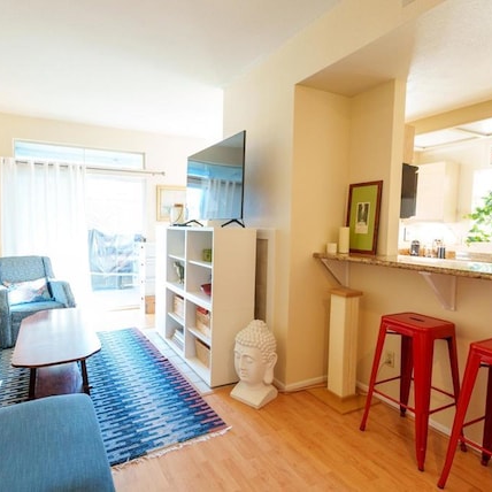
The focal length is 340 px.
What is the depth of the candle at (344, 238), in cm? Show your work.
Endpoints: (344, 226), (343, 253)
Physical size ≈ 20.4 cm
Size in the image = √((344 − 343)² + (253 − 226)²) = 27 px
Distance from the camera = focal length × physical size ÷ size in the image = 340 × 20.4 ÷ 27 = 256.9 cm
